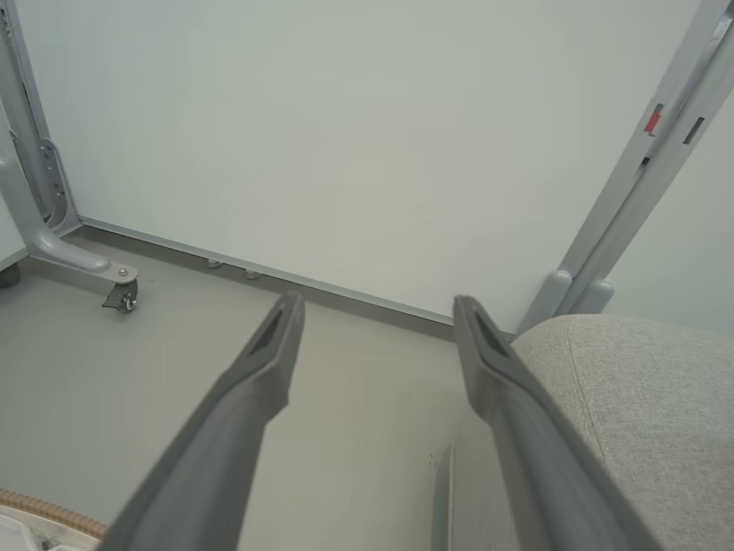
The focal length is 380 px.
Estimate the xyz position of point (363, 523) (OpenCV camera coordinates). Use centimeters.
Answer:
(-0.4, 34.1, 49.1)

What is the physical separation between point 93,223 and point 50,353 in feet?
1.136

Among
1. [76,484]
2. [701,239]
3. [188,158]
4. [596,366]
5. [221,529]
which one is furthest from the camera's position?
[188,158]

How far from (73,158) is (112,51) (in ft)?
0.858

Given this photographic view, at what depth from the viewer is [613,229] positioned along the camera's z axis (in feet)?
1.943

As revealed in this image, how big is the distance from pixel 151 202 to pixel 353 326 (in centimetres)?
49.3

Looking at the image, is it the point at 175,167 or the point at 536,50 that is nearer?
the point at 536,50

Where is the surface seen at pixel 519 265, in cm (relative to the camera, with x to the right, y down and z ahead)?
(26.7, -1.7, 66.2)

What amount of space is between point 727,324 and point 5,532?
102.6 centimetres

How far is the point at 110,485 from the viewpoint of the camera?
480mm

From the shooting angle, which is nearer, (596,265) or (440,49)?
(440,49)

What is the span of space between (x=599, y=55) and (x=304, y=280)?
0.601 metres

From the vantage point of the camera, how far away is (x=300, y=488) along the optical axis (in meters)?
0.517

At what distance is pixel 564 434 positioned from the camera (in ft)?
0.211

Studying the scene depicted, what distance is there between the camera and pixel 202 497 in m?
0.058

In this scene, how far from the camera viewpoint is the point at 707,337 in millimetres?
350

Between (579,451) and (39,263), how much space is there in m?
1.088

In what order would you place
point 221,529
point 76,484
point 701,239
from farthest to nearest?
1. point 701,239
2. point 76,484
3. point 221,529

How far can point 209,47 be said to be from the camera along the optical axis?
23.33 inches

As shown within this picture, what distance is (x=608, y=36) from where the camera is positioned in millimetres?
473

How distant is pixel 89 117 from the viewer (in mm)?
710

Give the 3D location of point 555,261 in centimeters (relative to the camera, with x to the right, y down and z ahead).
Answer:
(32.1, -2.5, 64.2)
